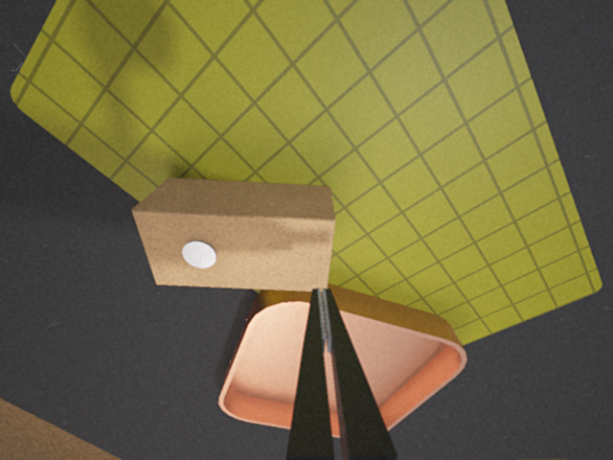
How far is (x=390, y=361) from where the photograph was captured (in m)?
0.33

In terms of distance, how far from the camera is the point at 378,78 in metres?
0.17

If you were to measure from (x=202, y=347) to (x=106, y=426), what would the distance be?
298mm

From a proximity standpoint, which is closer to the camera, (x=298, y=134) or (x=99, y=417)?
(x=298, y=134)

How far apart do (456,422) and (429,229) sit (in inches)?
15.03

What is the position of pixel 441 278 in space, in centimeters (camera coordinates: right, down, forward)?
(13.0, 4.7, 26.1)

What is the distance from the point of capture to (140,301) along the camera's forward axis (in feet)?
0.93

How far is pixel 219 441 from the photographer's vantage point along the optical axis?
47.0 centimetres

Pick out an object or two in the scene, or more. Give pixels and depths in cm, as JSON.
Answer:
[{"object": "tray", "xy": [379, 350], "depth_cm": 31.9}, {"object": "coin", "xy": [199, 254], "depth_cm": 17.8}, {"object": "box", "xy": [239, 233], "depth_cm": 17.1}]

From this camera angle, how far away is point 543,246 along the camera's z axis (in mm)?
240

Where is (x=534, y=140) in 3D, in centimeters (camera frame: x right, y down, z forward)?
(16.1, -6.3, 19.0)

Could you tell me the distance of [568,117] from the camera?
7.18 inches

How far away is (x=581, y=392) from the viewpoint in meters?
0.37

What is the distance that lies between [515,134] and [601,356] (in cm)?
33.8

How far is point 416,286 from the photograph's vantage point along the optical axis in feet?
0.88

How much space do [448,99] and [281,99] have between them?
110 mm

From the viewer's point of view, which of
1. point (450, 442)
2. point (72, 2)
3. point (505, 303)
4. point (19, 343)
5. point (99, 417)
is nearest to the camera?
point (72, 2)

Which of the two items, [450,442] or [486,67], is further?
[450,442]
